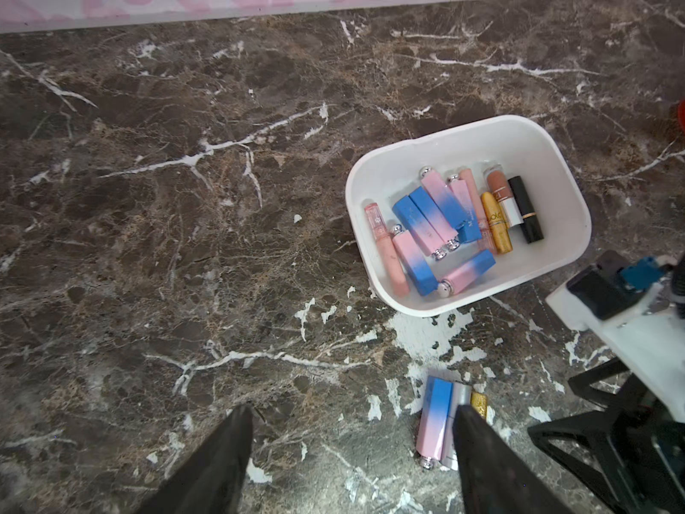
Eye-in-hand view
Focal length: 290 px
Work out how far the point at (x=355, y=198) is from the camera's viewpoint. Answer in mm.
304
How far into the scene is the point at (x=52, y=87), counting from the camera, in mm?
361
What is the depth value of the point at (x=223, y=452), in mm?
75
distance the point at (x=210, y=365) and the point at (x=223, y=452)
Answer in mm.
255
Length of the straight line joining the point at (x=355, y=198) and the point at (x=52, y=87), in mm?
394
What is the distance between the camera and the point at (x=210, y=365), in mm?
300
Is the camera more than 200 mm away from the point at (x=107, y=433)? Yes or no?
yes
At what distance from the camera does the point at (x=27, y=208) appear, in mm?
325
